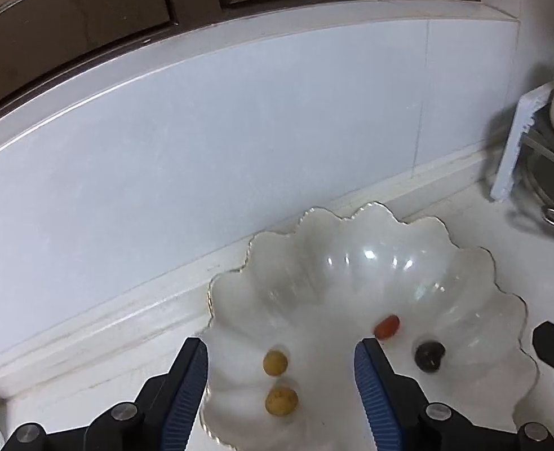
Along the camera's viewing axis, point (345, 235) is 34.4 centimetres out.
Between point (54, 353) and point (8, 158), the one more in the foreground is point (8, 158).
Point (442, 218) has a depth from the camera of 41.5 centimetres.
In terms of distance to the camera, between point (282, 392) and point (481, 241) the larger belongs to point (481, 241).
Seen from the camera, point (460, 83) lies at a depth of 33.7 centimetres.
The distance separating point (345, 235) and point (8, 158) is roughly 30.7 centimetres.
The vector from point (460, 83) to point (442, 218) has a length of 17.5 centimetres.
